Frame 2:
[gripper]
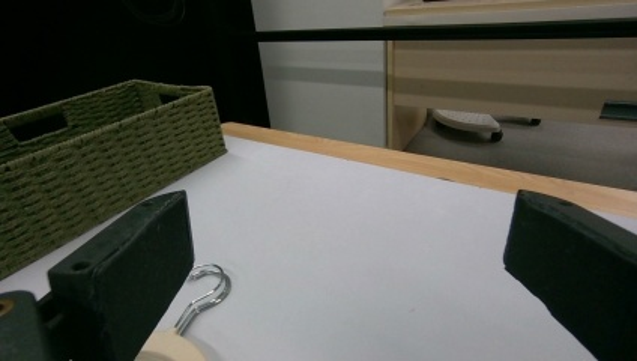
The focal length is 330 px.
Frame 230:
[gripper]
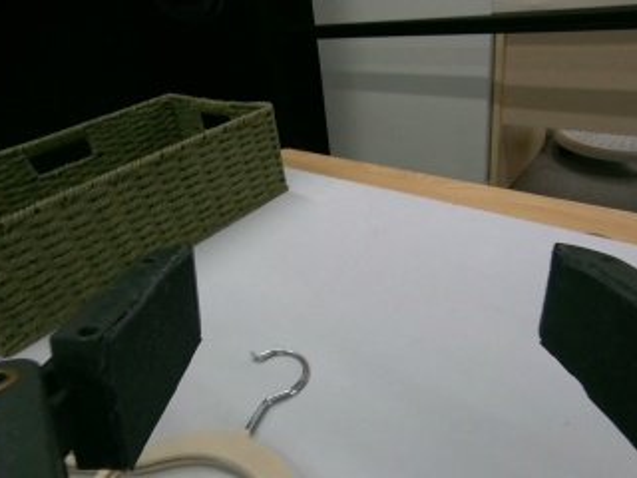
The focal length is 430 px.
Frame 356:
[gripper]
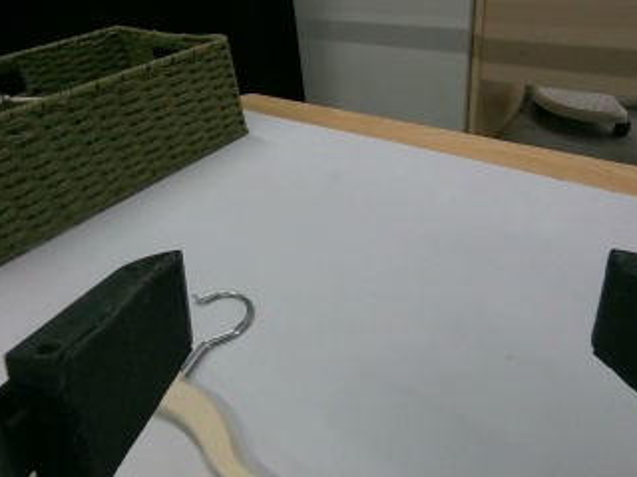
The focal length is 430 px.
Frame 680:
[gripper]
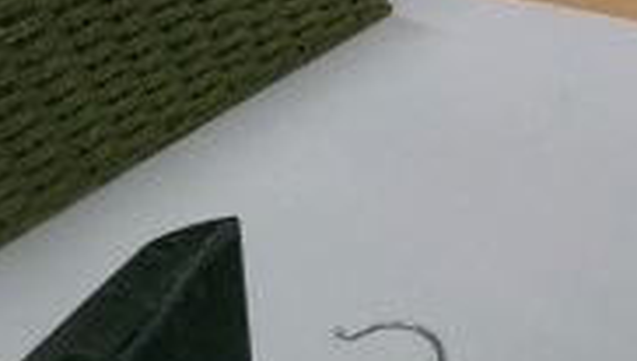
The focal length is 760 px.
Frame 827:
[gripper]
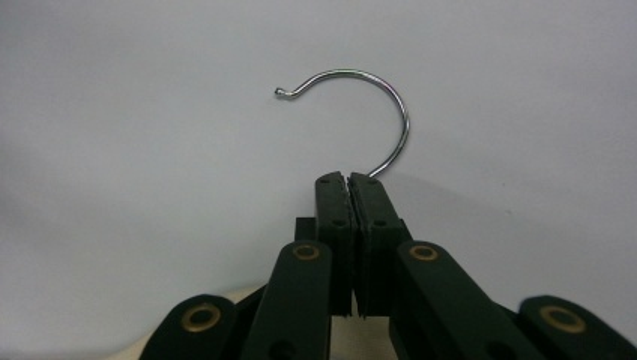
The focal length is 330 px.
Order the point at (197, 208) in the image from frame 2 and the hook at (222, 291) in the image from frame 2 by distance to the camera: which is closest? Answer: The hook at (222, 291) in the image from frame 2.
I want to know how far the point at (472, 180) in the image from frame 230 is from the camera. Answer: Around 62.8 inches.
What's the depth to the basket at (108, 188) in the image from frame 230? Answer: Around 16.9 inches.
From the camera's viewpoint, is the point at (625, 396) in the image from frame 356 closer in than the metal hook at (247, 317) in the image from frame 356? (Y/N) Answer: Y.
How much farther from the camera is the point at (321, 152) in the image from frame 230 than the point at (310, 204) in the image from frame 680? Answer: 48.8 inches.
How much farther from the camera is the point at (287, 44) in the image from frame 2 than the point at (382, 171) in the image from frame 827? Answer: 59.6 inches.
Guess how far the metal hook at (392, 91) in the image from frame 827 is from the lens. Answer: Around 4.9 inches.
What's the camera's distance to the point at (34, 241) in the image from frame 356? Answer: Around 16.8 inches.
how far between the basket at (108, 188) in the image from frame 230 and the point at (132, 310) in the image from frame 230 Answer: Around 15.8 inches.
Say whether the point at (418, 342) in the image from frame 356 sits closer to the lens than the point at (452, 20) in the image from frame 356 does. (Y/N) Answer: Y.
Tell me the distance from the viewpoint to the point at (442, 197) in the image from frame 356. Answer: Around 15.7 inches.
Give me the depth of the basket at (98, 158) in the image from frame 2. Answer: Around 16.8 inches.
